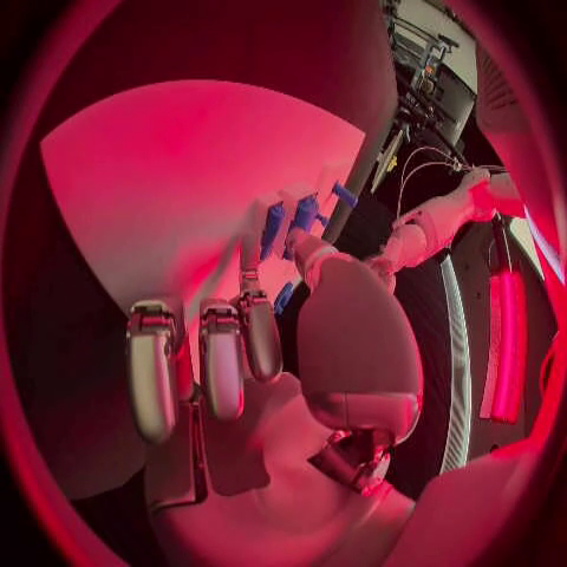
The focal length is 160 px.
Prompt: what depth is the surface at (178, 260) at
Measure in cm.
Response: The z-distance from the camera to the surface at (178, 260) is 9.1 centimeters.

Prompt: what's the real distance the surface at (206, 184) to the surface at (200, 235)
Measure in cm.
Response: The distance from the surface at (206, 184) to the surface at (200, 235) is 2.8 centimeters.

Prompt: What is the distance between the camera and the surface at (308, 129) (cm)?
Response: In this image, the depth of the surface at (308, 129) is roughly 11.6 centimeters.

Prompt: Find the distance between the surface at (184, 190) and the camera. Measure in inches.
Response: The depth of the surface at (184, 190) is 2.8 inches.

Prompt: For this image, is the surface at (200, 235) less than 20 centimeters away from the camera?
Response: Yes

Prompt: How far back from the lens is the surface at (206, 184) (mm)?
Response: The range from the camera to the surface at (206, 184) is 79 millimeters.

